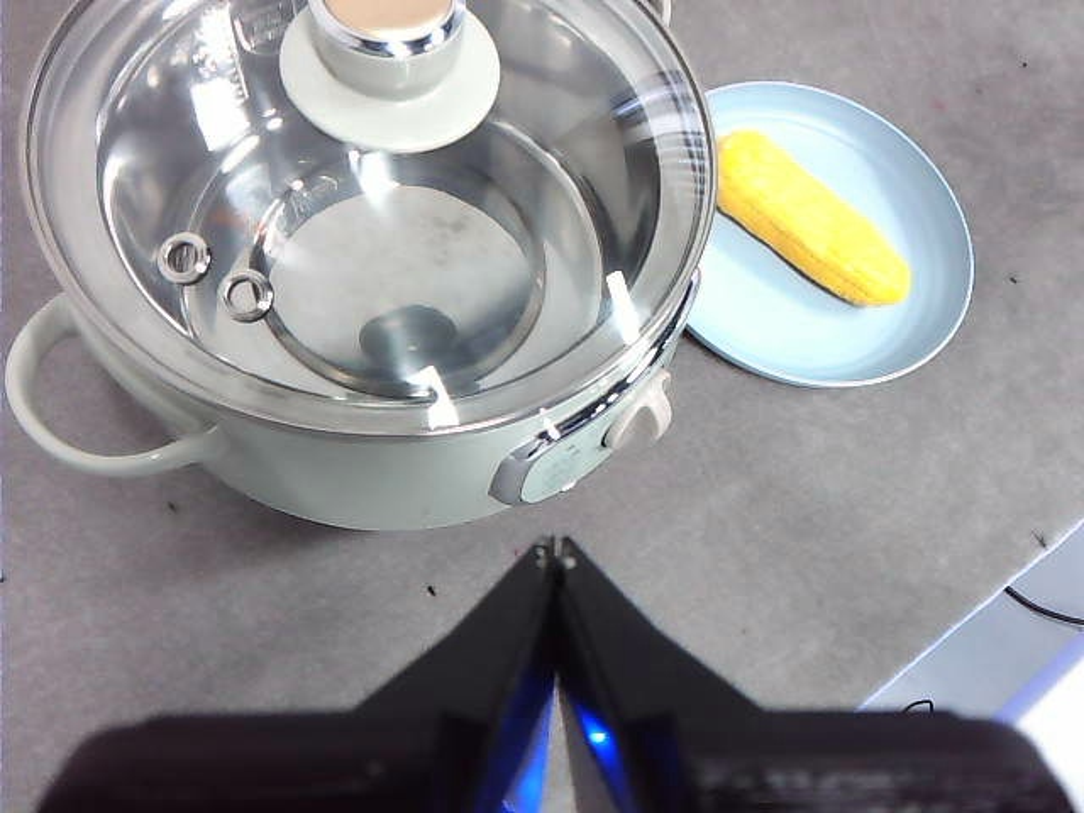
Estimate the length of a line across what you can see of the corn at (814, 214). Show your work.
True size ≈ 4.4 cm
Edges: (780, 256), (833, 192)
Apparent size = √((833 − 780)² + (256 − 192)²) = 83 px
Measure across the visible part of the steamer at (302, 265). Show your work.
True size ≈ 21.5 cm
Edges: (49, 265), (698, 265)
Apparent size = 698 − 49 = 649 px
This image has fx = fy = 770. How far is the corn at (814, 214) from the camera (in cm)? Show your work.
Depth = focal length × true size ÷ apparent size = 770 × 4.4 ÷ 83 = 40.8 cm
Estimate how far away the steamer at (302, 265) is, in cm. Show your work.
Depth = focal length × true size ÷ apparent size = 770 × 21.5 ÷ 649 = 25.5 cm
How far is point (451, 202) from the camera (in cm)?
38.0
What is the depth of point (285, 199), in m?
0.36
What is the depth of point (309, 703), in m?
0.33
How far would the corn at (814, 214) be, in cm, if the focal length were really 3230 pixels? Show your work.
Depth = focal length × true size ÷ apparent size = 3230 × 4.4 ÷ 83 = 171.2 cm
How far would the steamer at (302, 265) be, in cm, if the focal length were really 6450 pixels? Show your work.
Depth = focal length × true size ÷ apparent size = 6450 × 21.5 ÷ 649 = 213.7 cm
